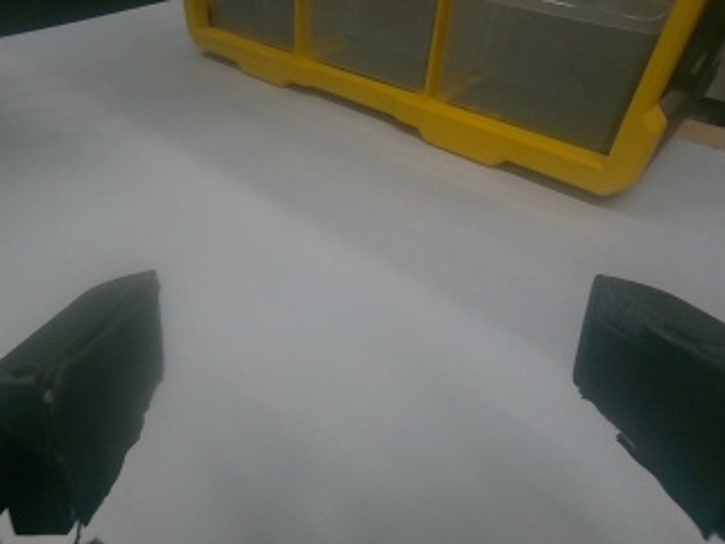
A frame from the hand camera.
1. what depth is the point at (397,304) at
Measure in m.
0.227 m
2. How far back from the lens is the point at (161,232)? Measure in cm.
25.5 cm
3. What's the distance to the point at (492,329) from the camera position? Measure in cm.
21.9 cm
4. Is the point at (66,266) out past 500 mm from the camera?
no
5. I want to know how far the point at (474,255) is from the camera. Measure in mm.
256 mm
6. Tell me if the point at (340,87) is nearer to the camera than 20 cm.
no
